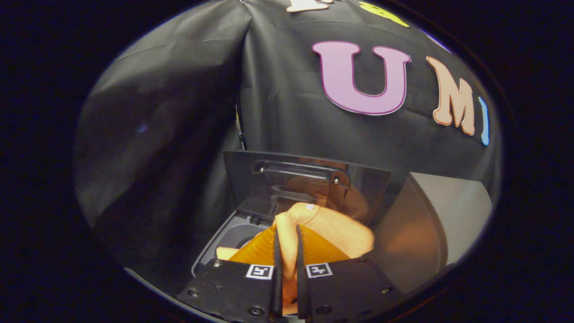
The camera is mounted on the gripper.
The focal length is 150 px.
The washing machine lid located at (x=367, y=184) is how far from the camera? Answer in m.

0.257 metres from the camera.

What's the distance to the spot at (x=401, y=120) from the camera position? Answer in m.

Depth: 0.347 metres.

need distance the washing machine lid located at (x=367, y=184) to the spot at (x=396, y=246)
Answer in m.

Approximately 0.173 metres.

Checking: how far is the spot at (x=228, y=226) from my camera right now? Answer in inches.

I'd estimate 12.7 inches.

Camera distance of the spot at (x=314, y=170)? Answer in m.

The depth is 0.277 metres.

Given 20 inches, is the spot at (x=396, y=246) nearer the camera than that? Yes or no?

yes

